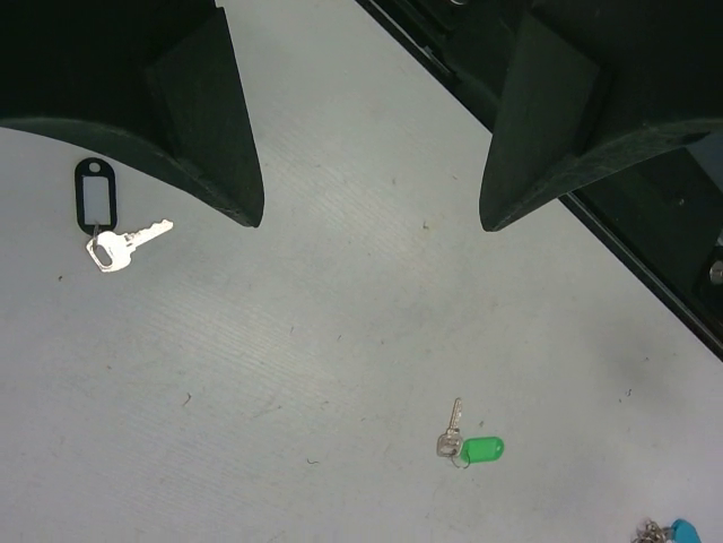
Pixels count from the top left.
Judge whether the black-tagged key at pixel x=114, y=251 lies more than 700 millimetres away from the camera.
No.
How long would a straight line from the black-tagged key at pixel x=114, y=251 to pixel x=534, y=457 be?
413 millimetres.
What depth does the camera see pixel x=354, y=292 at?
351 millimetres.
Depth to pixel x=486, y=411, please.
410 millimetres.
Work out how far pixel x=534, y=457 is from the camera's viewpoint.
437 millimetres.
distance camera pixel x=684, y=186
498 millimetres.
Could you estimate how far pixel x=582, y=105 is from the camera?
79 millimetres.
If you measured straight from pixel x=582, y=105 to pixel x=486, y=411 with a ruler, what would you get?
374 millimetres.
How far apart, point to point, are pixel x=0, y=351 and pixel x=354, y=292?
230 millimetres.
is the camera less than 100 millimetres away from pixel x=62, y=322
No.
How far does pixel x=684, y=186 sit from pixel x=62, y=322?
608 millimetres.
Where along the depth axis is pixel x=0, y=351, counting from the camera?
264 millimetres.
